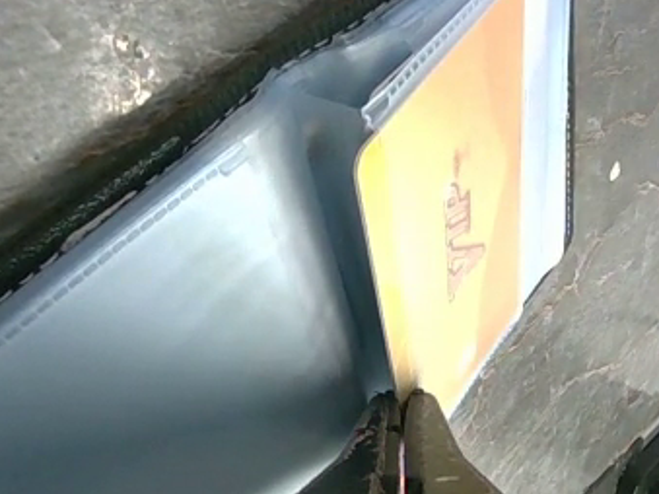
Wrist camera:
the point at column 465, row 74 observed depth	123mm
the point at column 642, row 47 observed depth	214mm
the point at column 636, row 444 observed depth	368mm
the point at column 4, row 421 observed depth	88mm
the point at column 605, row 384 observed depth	291mm
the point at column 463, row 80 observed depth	123mm
